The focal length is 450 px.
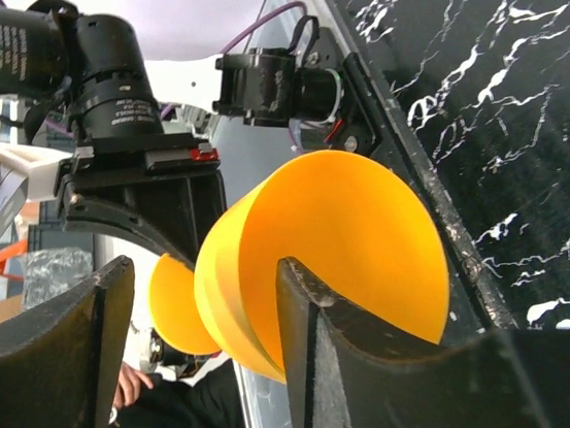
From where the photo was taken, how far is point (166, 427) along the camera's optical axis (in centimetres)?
99.4

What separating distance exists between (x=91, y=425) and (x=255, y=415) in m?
0.770

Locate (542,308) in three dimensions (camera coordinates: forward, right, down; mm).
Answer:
(334, 177, 66)

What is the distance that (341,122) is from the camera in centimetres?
53.8

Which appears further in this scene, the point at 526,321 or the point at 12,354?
the point at 526,321

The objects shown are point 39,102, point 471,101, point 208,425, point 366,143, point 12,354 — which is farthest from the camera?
point 208,425

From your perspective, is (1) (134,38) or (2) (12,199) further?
(1) (134,38)

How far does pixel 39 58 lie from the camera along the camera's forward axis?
26.5 centimetres

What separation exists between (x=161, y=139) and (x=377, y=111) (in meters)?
0.289

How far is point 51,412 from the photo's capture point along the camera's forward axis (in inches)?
2.65

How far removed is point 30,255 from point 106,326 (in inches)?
93.60

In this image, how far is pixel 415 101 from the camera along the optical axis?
44.2cm

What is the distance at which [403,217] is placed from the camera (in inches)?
6.87

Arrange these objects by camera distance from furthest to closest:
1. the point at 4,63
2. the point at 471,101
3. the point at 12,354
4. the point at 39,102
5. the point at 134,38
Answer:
the point at 471,101, the point at 134,38, the point at 39,102, the point at 4,63, the point at 12,354

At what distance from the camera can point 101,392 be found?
9.6 centimetres

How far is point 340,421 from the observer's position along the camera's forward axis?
0.065 m

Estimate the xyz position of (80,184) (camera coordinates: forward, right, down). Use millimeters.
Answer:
(244, -117, -17)

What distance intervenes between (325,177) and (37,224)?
8.328ft

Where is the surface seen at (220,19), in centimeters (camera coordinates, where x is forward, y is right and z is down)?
(75.1, -11.2, -33.3)

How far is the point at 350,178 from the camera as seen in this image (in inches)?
6.77

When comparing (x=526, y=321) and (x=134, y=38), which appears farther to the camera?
(x=526, y=321)

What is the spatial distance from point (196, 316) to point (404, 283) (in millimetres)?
154

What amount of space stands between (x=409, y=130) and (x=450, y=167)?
64 millimetres
